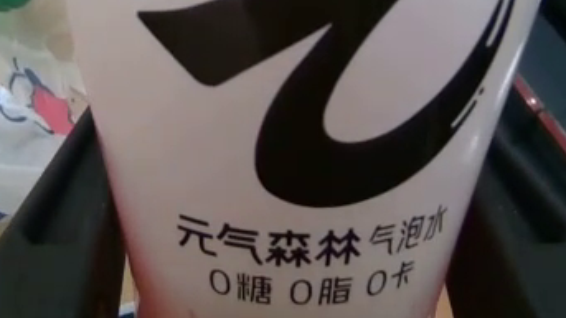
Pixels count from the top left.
<question>Please verify whether the lens is less than 0.04 m from the surface at (363, 154). Answer yes or no.</question>
<answer>no</answer>
<question>Which one is less deep in the scene, the surface at (23, 170) or the surface at (377, 200)?</question>
<answer>the surface at (377, 200)</answer>
<question>What's the camera's distance to the surface at (396, 83) in meters? Roughly is fine.</question>
<answer>0.06 m</answer>
<question>How far away from the viewer does the surface at (464, 51) sit in meters? Roughly is fine.</question>
<answer>0.06 m</answer>
<question>Determine whether the surface at (116, 208) is positioned at a distance of less than 0.2 m from the camera. Answer yes or no.</question>
<answer>yes</answer>
<question>Under 0.2 m from the camera, the surface at (88, 257)? Answer yes or no.</question>
<answer>yes</answer>
<question>What distance separates the surface at (88, 257) from the surface at (363, 154) in meters? Roughly is fine.</question>
<answer>0.04 m</answer>
